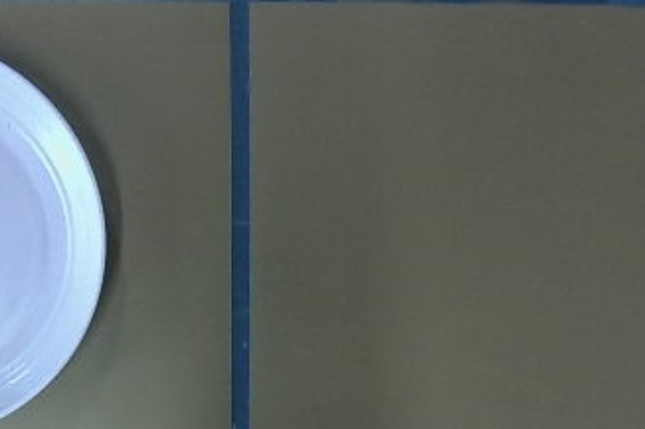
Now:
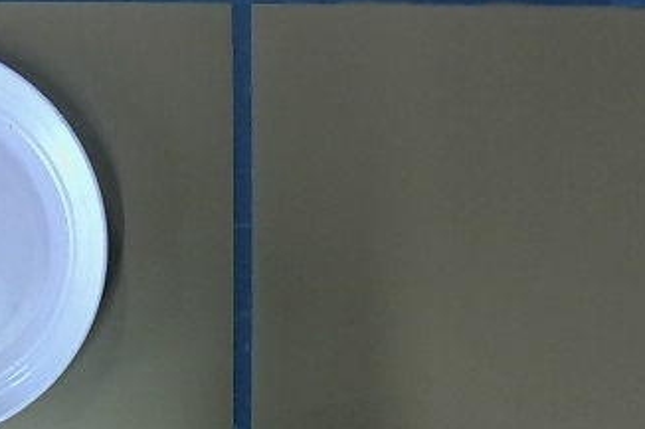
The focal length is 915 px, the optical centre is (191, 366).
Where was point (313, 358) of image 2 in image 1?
[311, 356]
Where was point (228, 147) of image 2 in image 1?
[226, 145]
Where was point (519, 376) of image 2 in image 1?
[516, 374]
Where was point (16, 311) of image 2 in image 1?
[15, 308]
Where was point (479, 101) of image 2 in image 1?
[477, 99]
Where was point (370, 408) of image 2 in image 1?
[368, 405]
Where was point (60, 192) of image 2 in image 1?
[58, 190]
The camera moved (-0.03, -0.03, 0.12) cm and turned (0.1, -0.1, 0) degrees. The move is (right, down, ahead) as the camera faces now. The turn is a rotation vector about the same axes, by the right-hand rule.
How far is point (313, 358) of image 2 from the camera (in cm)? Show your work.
Same point in image 1: (311, 356)
Lens distortion: small
Without the rotation = (311, 356) rotated by (-0.1, 0.1, 0) degrees = (313, 358)
Parallax in x = 313 − 313 = 0 px, too small to triangulate
Estimated depth ≈ 48.6 cm
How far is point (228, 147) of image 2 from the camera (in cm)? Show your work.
Same point in image 1: (226, 145)
Lens distortion: small
Without the rotation = (226, 145) rotated by (-0.1, 0.1, 0) degrees = (228, 147)
Parallax in x = 228 − 228 = 0 px, too small to triangulate
Estimated depth ≈ 47.4 cm
